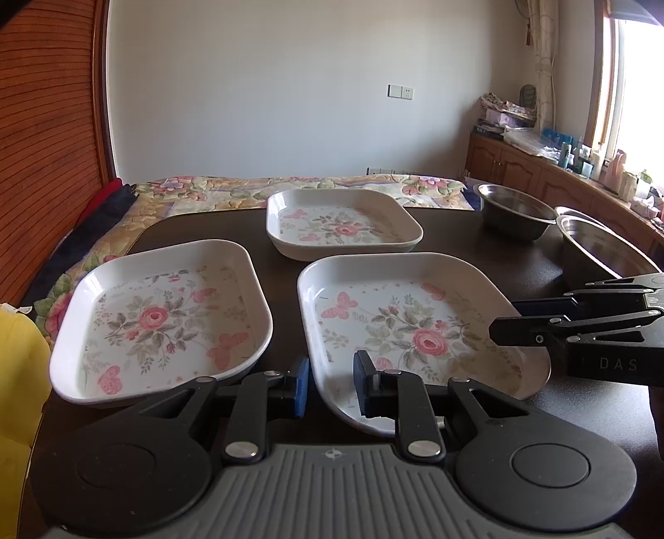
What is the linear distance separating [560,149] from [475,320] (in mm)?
1800

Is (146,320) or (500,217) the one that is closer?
(146,320)

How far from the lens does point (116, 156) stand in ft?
5.100

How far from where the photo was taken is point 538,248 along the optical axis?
338 millimetres

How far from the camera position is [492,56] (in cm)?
152.8

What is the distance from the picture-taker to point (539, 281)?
0.891 ft

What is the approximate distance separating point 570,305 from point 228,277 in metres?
0.249

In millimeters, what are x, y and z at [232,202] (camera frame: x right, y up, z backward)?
(-358, 307, -1015)

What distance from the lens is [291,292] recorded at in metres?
0.232

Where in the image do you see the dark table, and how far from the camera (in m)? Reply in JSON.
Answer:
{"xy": [457, 241], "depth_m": 0.322}

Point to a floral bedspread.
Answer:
(289, 183)

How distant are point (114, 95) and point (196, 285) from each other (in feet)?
6.890

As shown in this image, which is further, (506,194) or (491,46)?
(491,46)

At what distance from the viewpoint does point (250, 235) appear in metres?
0.300

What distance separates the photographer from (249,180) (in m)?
1.210

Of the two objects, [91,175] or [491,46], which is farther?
[491,46]

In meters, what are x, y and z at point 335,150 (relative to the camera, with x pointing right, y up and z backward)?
(0.001, 0.909, -1.874)

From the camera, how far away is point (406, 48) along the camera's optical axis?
1.496m

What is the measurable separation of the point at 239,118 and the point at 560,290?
191.6cm
